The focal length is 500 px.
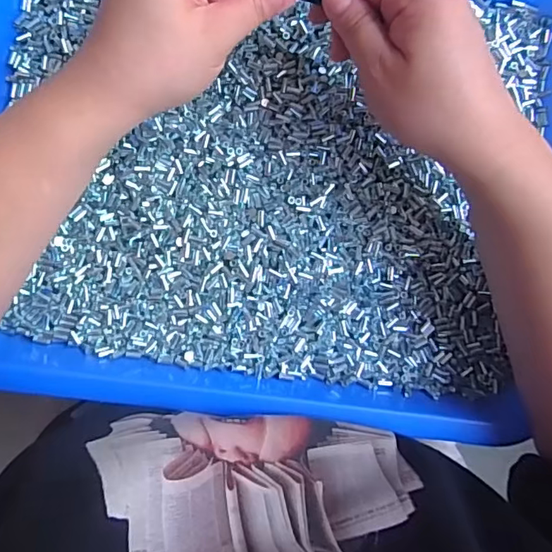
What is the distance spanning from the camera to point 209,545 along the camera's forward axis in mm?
241

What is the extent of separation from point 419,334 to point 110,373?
196 millimetres

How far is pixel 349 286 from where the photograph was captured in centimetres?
31.8

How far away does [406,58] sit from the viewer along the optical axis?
0.213m

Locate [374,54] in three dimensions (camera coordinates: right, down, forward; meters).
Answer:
(0.046, -0.105, 0.223)

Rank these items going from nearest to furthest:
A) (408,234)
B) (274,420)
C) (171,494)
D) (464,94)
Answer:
(464,94) → (171,494) → (274,420) → (408,234)

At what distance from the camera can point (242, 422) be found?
283mm

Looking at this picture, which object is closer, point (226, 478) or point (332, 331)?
point (226, 478)

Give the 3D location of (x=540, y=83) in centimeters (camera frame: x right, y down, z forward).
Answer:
(17.5, -12.9, 32.3)

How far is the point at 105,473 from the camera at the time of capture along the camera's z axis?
22.9 cm

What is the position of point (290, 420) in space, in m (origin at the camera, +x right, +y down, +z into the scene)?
(0.007, 0.075, 0.293)

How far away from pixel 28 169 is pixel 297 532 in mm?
206

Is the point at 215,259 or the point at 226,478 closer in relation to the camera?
the point at 226,478

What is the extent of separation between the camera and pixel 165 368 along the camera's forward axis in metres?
0.327

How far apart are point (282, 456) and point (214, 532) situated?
5.1 centimetres

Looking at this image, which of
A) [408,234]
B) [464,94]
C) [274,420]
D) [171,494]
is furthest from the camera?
[408,234]

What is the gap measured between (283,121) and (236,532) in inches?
8.57

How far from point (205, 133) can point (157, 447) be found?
0.175 m

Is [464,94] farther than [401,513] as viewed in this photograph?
No

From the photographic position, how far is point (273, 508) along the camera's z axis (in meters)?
0.262

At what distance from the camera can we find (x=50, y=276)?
311mm

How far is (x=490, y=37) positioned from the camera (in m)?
0.317

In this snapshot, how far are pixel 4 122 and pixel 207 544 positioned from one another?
0.209 metres
